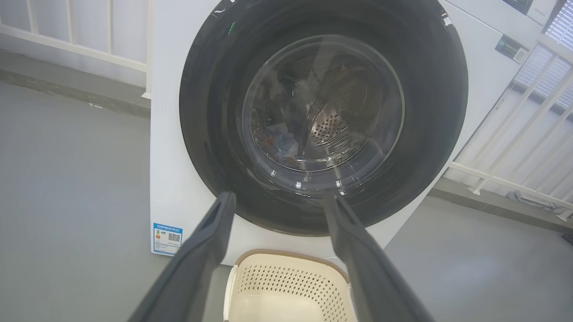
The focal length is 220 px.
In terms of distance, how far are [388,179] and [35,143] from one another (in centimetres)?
107.3

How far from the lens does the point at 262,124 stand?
420mm

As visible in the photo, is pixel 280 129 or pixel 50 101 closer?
pixel 280 129

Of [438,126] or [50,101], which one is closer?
[438,126]

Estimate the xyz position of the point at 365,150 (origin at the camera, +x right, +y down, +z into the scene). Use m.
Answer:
(0.159, -0.020, 0.450)

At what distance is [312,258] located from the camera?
21.57 inches

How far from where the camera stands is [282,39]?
1.064 feet

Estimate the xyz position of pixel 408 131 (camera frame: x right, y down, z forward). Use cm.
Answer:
(21.9, -5.3, 39.7)

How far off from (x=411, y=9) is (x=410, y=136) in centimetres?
20.2

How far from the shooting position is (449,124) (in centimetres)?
36.4

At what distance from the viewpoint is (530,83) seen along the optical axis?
44.59 inches

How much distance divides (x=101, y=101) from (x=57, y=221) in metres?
0.67

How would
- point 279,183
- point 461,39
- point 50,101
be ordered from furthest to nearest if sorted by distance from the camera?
point 50,101
point 279,183
point 461,39

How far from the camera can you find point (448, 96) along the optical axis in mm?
344

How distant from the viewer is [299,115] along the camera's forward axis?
1.369ft

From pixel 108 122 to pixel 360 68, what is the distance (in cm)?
105.3

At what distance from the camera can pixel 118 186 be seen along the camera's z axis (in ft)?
2.23

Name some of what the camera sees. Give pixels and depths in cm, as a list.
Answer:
- clothes [279,142]: 44.7 cm
